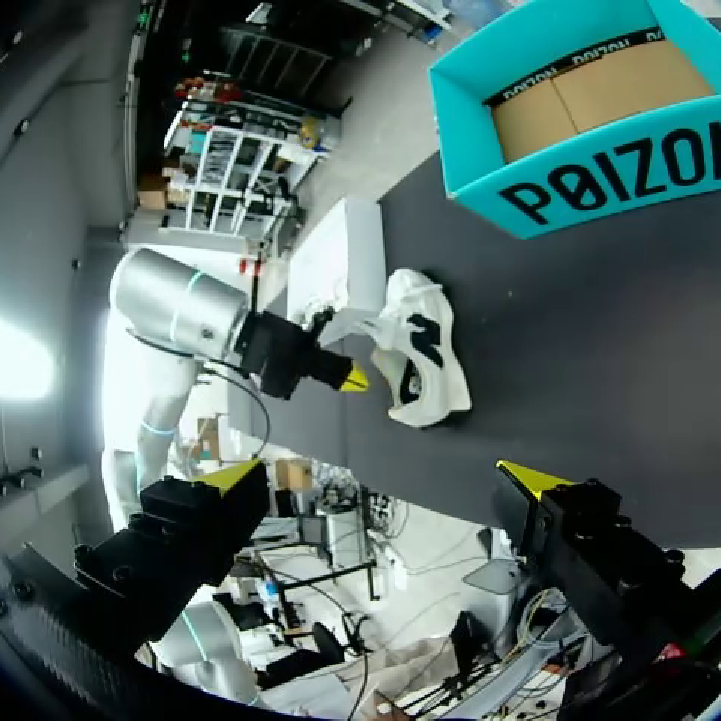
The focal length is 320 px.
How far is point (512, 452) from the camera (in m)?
0.41
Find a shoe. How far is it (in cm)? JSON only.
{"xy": [412, 331], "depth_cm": 48.9}
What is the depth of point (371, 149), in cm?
235.5
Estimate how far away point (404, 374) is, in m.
0.51
